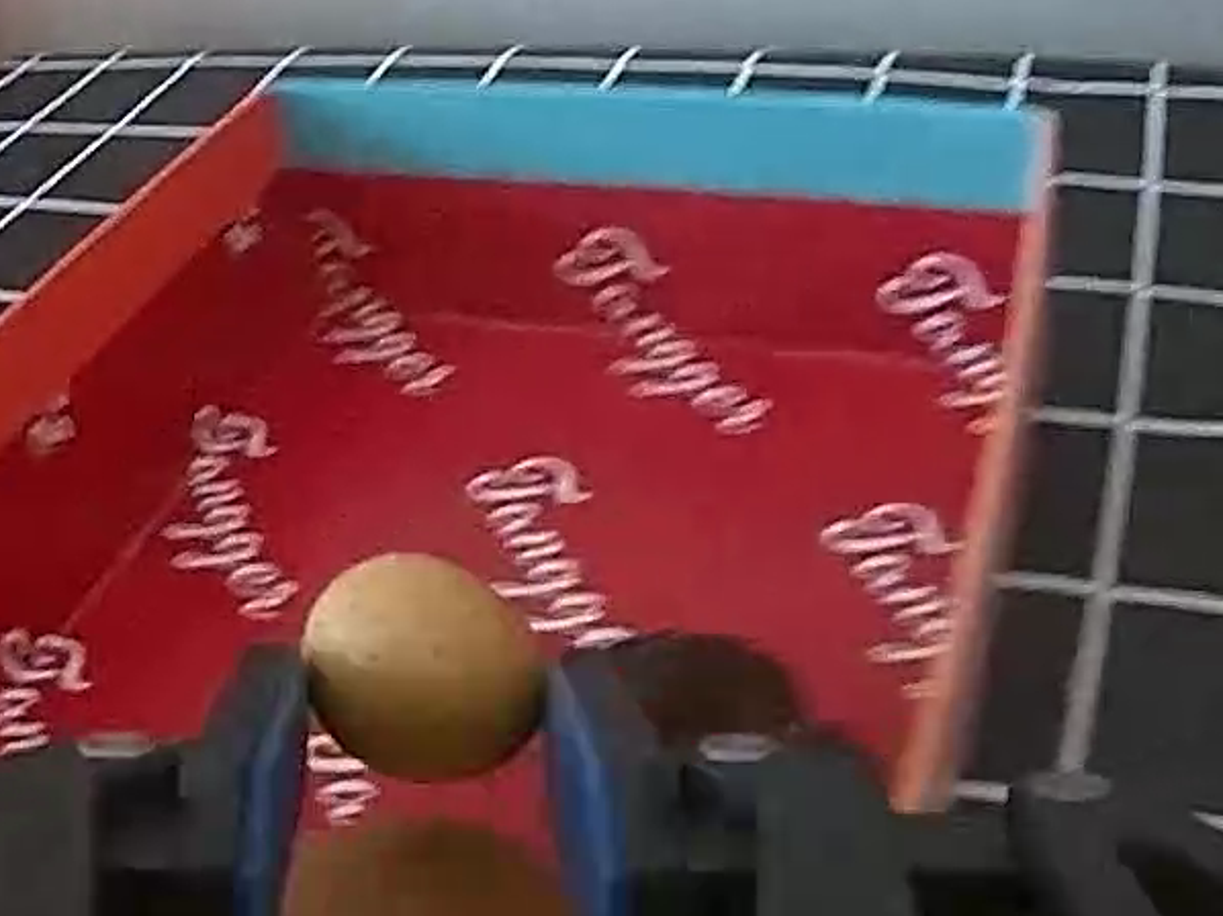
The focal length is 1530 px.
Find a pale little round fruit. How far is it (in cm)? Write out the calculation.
Pixel: (422, 671)
Edge pixels: (344, 746), (495, 594)
Apparent size = √((495 − 344)² + (746 − 594)²) = 214 px
Actual size ≈ 1.8 cm
Distance from the camera = focal length × actual size ÷ apparent size = 1530 × 1.8 ÷ 214 = 12.9 cm
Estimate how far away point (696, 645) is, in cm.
20.2
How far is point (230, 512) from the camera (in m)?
0.298
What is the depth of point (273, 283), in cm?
33.2
